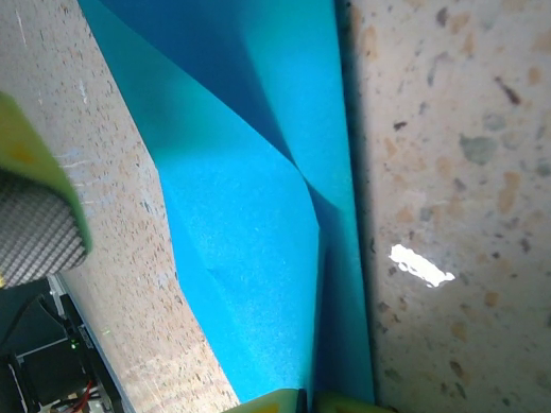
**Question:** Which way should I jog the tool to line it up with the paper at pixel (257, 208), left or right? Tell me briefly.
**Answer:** Easy: left.

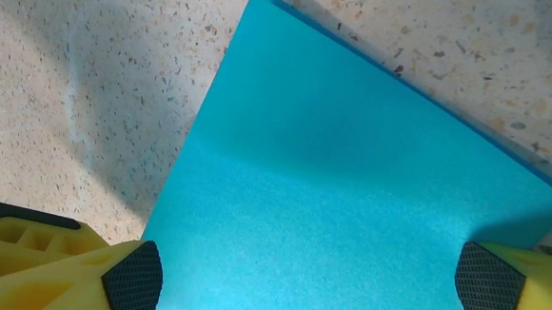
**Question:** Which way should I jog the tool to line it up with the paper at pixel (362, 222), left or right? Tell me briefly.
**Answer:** Easy: right.

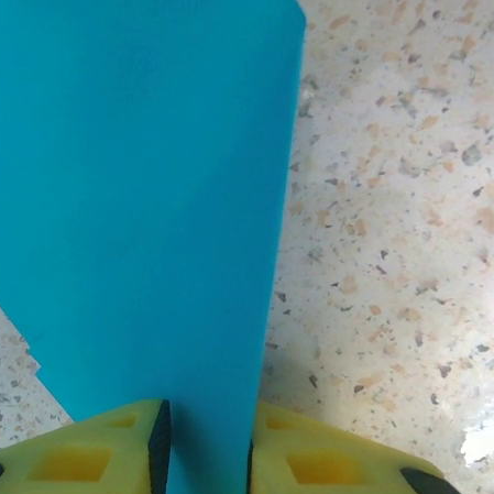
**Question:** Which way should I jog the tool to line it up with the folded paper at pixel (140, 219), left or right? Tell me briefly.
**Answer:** Easy: left.

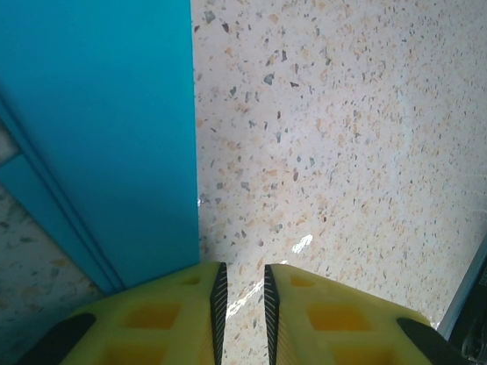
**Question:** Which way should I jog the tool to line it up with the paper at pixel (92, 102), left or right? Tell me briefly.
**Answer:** Easy: left.

